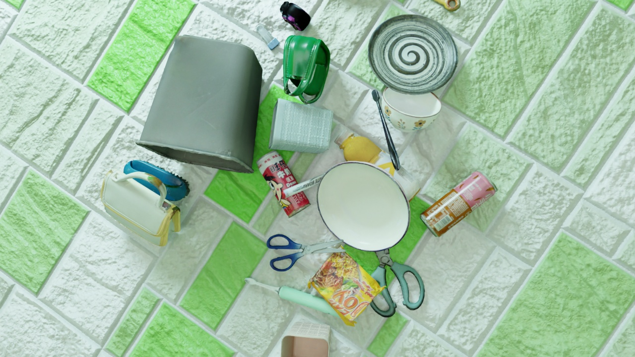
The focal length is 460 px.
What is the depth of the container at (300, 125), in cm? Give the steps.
Edges: (271, 123), (331, 132)
Actual size parallel to the image plane ~ 11.9 cm
Size in the image = sqrt((331 - 271)**2 + (132 - 123)**2) = 61 px
Distance = focal length * actual size / size in the image = 460 * 11.9 / 61 = 89.7 cm
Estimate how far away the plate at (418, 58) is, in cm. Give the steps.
Edges: (368, 54), (457, 54)
Actual size parallel to the image plane ~ 17.7 cm
Size in the image = 457 - 368 = 89 px
Distance = focal length * actual size / size in the image = 460 * 17.7 / 89 = 91.5 cm
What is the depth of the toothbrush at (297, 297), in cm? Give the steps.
Edges: (244, 279), (332, 308)
Actual size parallel to the image plane ~ 19.1 cm
Size in the image = sqrt((332 - 244)**2 + (308 - 279)**2) = 93 px
Distance = focal length * actual size / size in the image = 460 * 19.1 / 93 = 94.5 cm
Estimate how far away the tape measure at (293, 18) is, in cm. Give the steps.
Edges: (281, 5), (307, 26)
Actual size parallel to the image plane ~ 6.8 cm
Size in the image = sqrt((307 - 281)**2 + (26 - 5)**2) = 33 px
Distance = focal length * actual size / size in the image = 460 * 6.8 / 33 = 94.8 cm
